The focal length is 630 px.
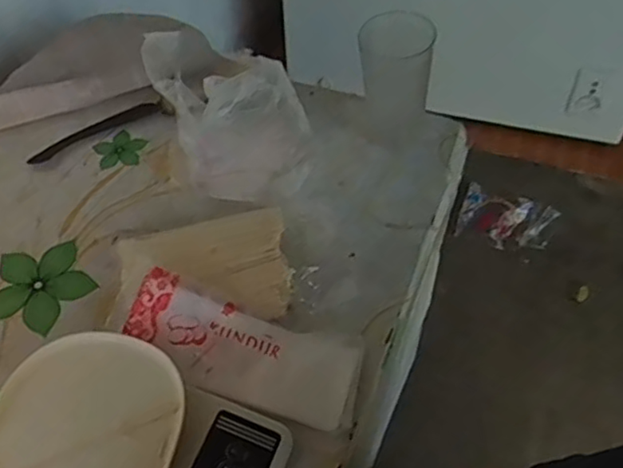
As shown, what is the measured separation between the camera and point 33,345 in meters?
0.578

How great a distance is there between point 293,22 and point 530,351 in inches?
78.16

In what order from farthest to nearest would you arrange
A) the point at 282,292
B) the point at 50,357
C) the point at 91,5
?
1. the point at 91,5
2. the point at 282,292
3. the point at 50,357

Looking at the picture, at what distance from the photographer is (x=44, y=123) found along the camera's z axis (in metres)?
0.762

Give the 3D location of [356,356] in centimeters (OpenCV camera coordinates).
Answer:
(3.9, 10.8, 55.8)

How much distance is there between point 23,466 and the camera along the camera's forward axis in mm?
464

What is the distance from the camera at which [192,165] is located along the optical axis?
26.93 inches

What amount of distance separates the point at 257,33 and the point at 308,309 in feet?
3.958

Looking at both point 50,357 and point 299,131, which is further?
point 299,131

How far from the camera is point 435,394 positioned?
51.92 inches

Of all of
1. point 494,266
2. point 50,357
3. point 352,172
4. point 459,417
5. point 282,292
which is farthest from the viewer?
point 494,266

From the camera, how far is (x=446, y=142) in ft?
2.381

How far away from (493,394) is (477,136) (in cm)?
58.1

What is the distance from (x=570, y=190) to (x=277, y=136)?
1004 millimetres

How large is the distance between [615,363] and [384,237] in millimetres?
895

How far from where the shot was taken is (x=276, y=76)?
0.619 meters

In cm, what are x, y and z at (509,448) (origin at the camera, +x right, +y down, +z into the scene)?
(40.1, 43.5, 128.9)

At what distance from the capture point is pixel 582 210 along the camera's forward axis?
1.412 m

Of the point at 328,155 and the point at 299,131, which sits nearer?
the point at 299,131

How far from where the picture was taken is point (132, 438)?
0.486m

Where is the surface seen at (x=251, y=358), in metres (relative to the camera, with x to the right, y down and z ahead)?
(-0.051, 0.106, 0.535)

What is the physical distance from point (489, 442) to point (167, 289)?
3.144 feet

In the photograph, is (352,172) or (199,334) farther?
(352,172)
